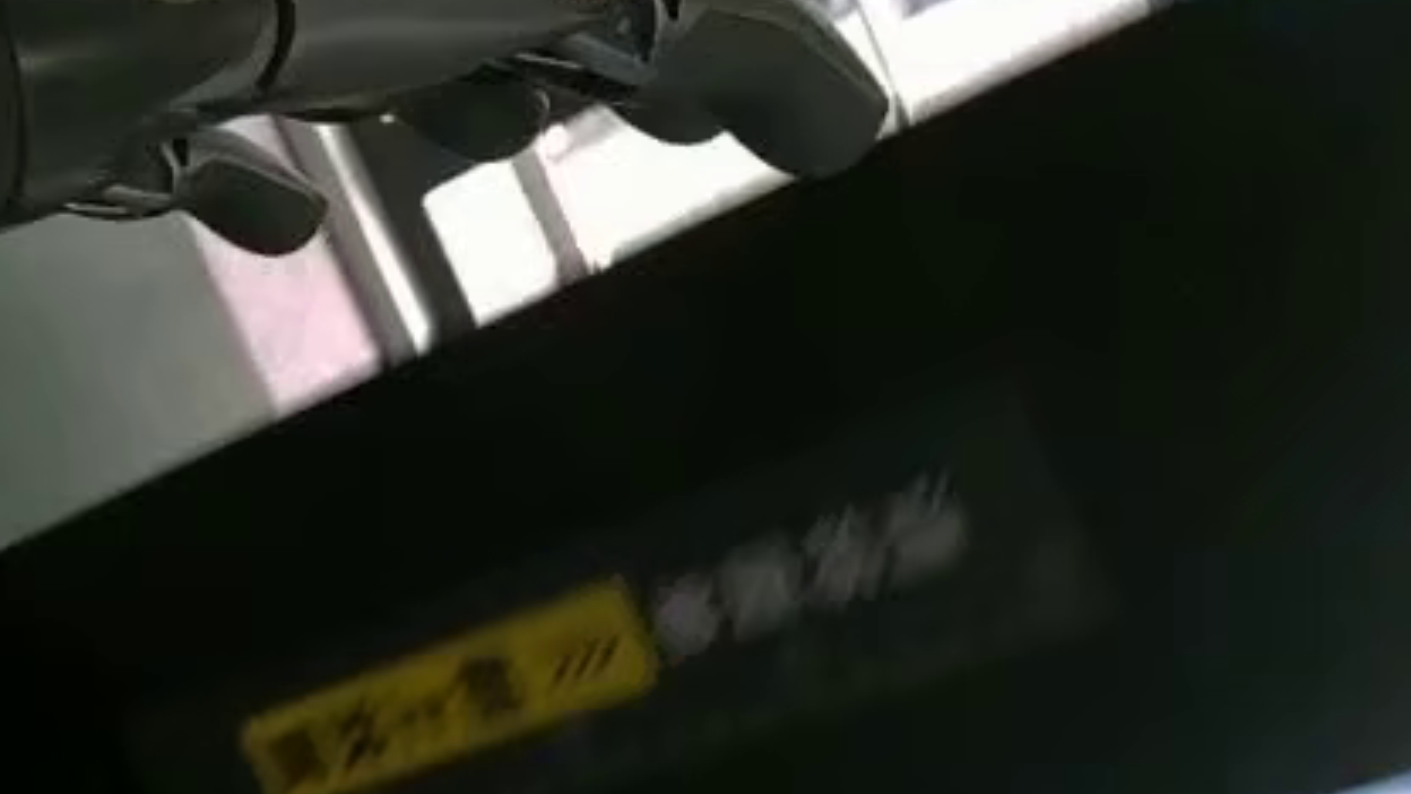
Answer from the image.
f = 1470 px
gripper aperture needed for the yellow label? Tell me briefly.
The span of the yellow label from edge to edge is 24 mm.
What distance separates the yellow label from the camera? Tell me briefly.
The camera sees the yellow label at a depth of 311 mm.
